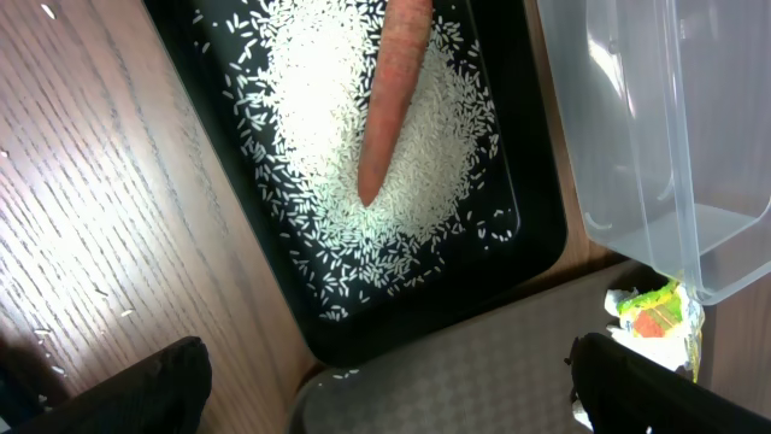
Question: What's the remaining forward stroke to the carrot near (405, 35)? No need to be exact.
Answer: 7in

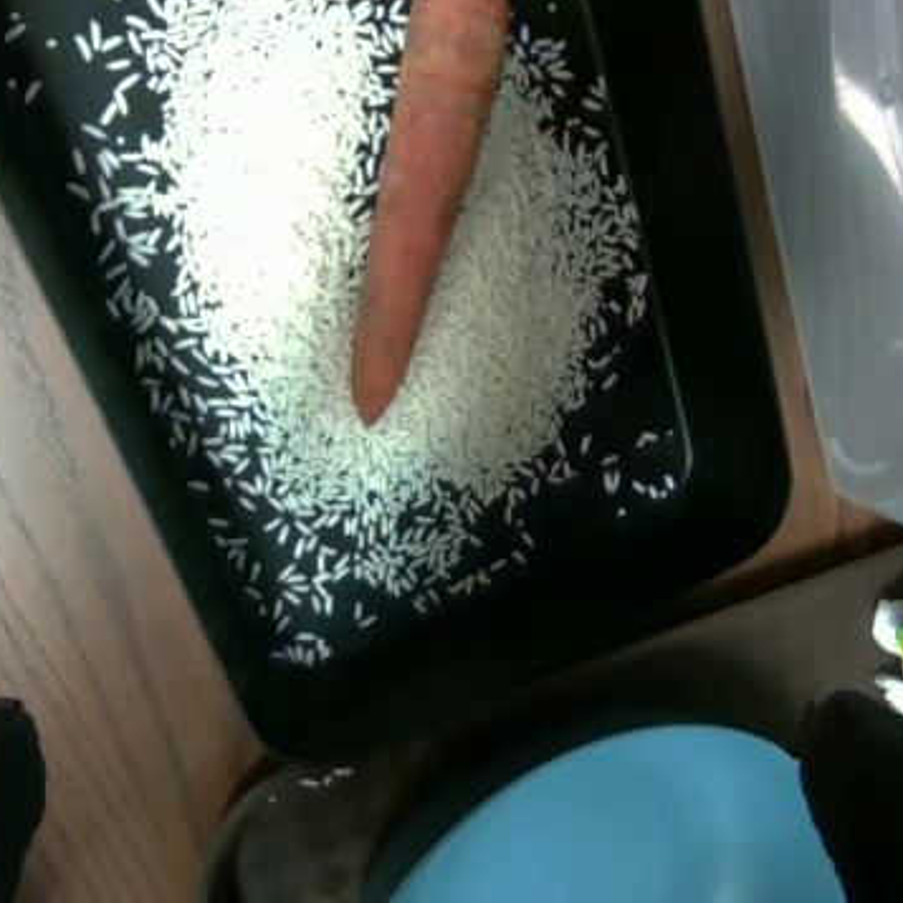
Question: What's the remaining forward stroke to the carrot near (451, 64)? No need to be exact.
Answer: 7in

